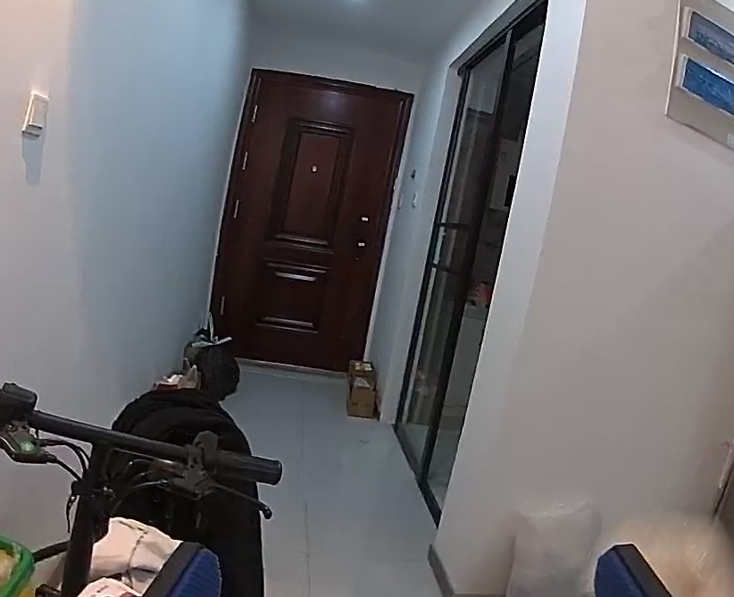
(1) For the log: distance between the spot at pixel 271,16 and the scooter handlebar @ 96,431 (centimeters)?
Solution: 352.5 cm
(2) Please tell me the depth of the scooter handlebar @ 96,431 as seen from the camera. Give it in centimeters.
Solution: 59.3 cm
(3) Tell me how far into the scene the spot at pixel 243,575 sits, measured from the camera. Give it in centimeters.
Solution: 105.9 cm
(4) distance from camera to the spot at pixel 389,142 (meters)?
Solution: 3.949 m
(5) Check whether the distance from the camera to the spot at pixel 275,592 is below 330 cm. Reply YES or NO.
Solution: YES
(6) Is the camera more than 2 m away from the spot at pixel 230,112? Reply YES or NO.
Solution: YES
